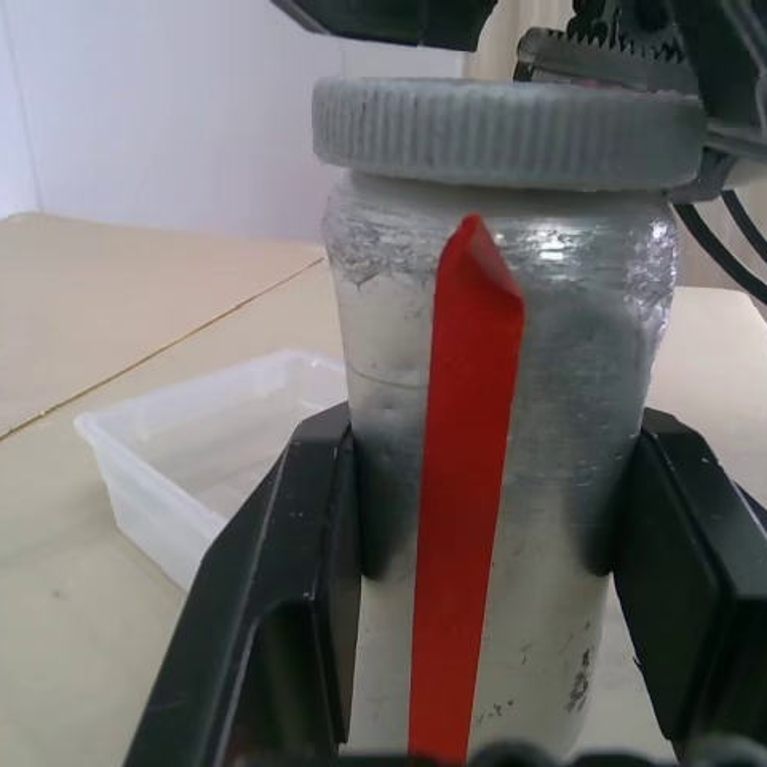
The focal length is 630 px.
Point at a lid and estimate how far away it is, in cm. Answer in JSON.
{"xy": [504, 131], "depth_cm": 6.1}
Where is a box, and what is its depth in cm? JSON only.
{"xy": [202, 457], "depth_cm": 26.6}
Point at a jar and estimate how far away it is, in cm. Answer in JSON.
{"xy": [497, 480], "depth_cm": 7.0}
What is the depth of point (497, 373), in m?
0.066
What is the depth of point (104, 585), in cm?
19.9
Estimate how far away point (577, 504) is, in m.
0.076
